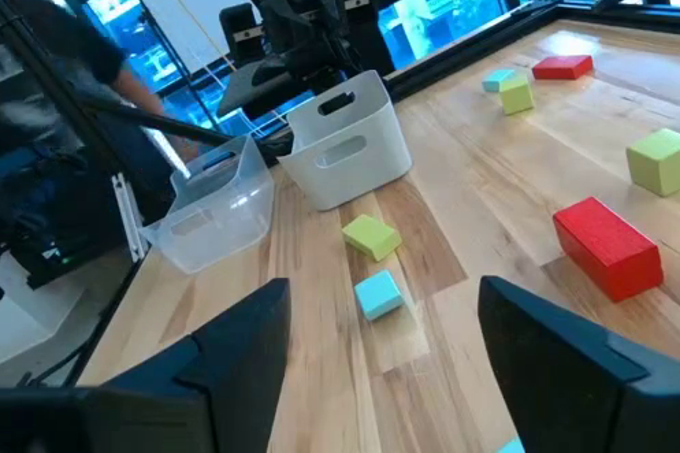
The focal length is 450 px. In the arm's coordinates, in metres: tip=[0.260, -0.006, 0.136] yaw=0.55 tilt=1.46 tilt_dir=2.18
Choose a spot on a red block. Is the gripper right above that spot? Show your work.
Red block: pixel (605, 245)
Going straight down, the gripper lands: below the picture
Error right in the picture ≈ 0.094 m
Error up in the picture ≈ 0.130 m
Picture right, in the arm's axes = (cos(yaw), sin(yaw)) = (cos(0.55), sin(0.55)) = (0.853, 0.523)
Picture up, in the arm's axes = (-sin(yaw), cos(yaw)) = (-0.523, 0.853)
Move = error right × picture right + error up × picture up = 0.094 × (0.853, 0.523) + 0.130 × (-0.523, 0.853) = (0.012, 0.160) m
New position = tip + move = (0.260, -0.006) + (0.012, 0.160) = (0.272, 0.154) m
Distance to move = √(0.012² + 0.160²) = 0.160 m
Lined up (within 0.02 m)? 0.160 ≥ 0.02, so no
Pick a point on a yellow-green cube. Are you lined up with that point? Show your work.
Yellow-green cube: pixel (665, 156)
Going straight down, the gripper lands: below the picture
Error right in the picture ≈ 0.163 m
Error up in the picture ≈ 0.187 m
Picture right, in the arm's axes = (cos(yaw), sin(yaw)) = (cos(0.55), sin(0.55)) = (0.853, 0.523)
Picture up, in the arm's axes = (-sin(yaw), cos(yaw)) = (-0.523, 0.853)
Move = error right × picture right + error up × picture up = 0.163 × (0.853, 0.523) + 0.187 × (-0.523, 0.853) = (0.041, 0.245) m
New position = tip + move = (0.260, -0.006) + (0.041, 0.245) = (0.301, 0.239) m
Distance to move = √(0.041² + 0.245²) = 0.248 m
Lined up (within 0.02 m)? 0.248 ≥ 0.02, so no
